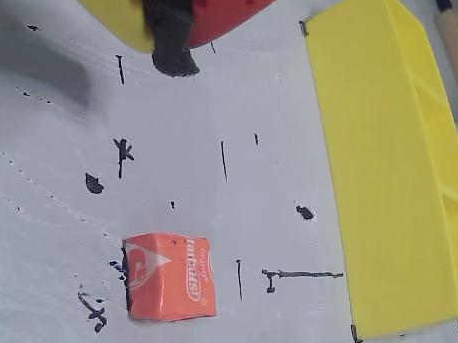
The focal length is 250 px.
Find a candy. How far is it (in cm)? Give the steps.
Pixel: (168, 276)
Opposite edges: (126, 280), (211, 272)
Size in the image = √((211 - 126)² + (280 - 272)²) = 85 px
Physical size ≈ 4.9 cm
Depth = focal length · physical size / size in the image = 250 · 4.9 / 85 = 14.4 cm
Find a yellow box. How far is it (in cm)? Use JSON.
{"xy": [387, 178], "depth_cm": 25.0}
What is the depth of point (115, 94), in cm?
15.9
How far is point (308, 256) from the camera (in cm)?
22.6
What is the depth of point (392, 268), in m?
0.238
